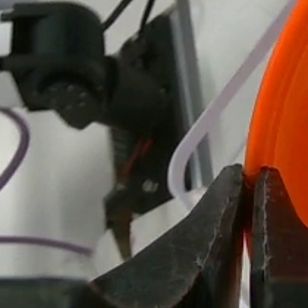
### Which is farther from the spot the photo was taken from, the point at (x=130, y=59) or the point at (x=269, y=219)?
the point at (x=130, y=59)

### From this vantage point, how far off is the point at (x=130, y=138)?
about 55.8 centimetres

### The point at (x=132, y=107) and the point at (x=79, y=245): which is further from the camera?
the point at (x=79, y=245)

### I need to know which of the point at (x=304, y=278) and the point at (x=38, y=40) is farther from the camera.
the point at (x=38, y=40)

